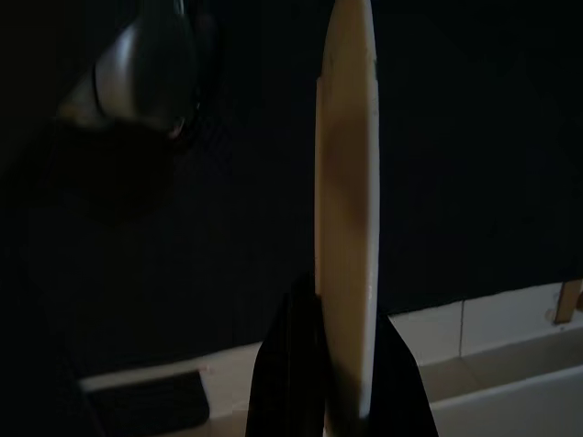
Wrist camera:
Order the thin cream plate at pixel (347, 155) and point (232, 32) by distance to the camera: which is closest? thin cream plate at pixel (347, 155)
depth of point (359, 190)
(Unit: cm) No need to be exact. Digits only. 7
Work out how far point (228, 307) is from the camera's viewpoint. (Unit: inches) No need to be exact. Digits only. 26
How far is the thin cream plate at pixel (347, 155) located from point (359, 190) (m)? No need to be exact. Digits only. 0.01
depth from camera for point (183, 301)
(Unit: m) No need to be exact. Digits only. 0.65
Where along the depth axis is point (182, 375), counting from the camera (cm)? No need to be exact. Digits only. 71
